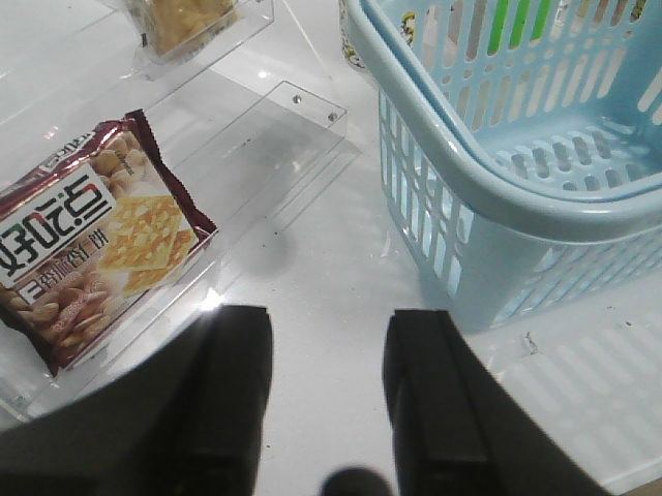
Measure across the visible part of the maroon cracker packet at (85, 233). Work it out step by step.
True span ~ 11.0 cm
Edge pixels: (37, 167), (134, 300)
Span in the image = sqrt((134 - 37)**2 + (300 - 167)**2) = 165 px
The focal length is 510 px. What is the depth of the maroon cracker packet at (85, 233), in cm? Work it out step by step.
Depth = focal length * true span / span in the image = 510 * 11.0 / 165 = 34.0 cm
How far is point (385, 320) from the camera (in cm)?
38.2
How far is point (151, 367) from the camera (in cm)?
8.8
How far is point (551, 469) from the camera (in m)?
0.07
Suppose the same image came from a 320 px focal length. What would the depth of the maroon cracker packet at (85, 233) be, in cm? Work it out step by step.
Depth = focal length * true span / span in the image = 320 * 11.0 / 165 = 21.3 cm
